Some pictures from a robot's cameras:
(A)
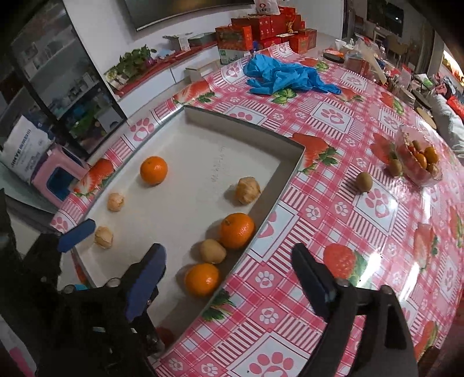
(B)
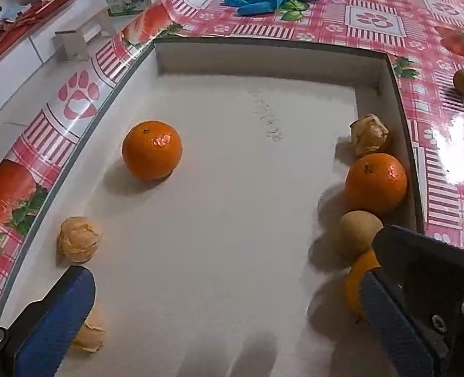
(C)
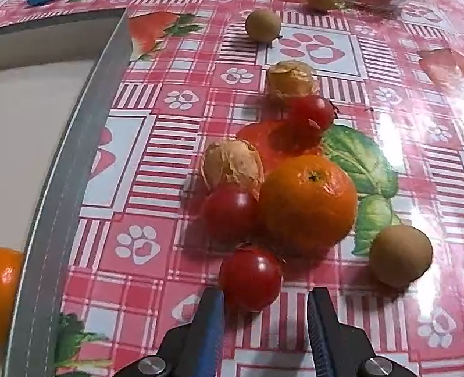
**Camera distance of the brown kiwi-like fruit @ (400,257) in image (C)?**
12.3 centimeters.

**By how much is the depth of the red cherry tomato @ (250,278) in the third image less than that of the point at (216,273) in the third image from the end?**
3.4 centimeters.

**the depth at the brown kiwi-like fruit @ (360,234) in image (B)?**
15.2 centimeters.

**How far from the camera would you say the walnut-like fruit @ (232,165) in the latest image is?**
14.7 centimeters.

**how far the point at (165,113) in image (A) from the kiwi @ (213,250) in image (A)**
26.1 centimeters.

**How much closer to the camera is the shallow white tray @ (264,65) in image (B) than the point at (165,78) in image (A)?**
98.1 centimeters.

